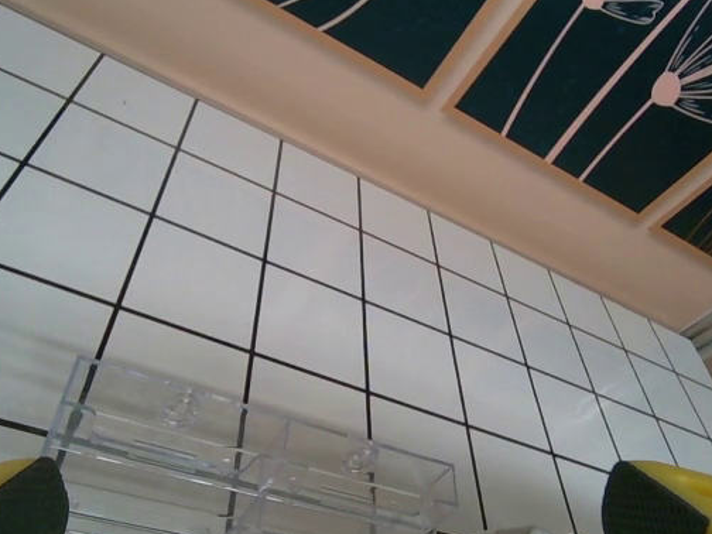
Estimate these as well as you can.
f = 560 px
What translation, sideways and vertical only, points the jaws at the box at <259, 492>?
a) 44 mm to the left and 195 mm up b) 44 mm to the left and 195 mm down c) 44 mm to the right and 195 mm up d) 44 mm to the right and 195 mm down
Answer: b)
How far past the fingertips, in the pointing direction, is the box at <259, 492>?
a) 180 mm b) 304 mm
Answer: a)
